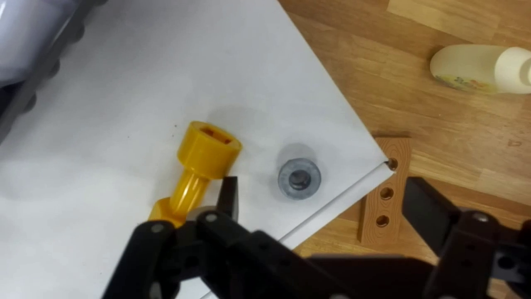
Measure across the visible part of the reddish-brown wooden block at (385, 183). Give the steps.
Physical span: about 12.0 cm
Endpoints: (375, 247), (393, 137)
Apparent span = sqrt((393 - 375)^2 + (247 - 137)^2) = 111 px
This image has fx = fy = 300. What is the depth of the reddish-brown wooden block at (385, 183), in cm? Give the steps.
Depth = focal length * physical span / apparent span = 300 * 12.0 / 111 = 32.4 cm
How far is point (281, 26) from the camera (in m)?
0.159
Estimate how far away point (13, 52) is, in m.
0.108
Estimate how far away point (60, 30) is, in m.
0.116
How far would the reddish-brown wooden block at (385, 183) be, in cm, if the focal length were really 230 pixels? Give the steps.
Depth = focal length * physical span / apparent span = 230 * 12.0 / 111 = 24.9 cm
